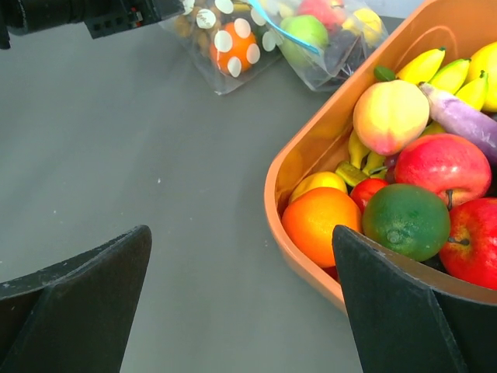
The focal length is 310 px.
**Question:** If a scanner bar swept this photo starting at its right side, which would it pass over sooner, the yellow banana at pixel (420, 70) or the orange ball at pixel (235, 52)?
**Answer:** the yellow banana

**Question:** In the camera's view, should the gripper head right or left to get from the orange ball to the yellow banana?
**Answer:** right

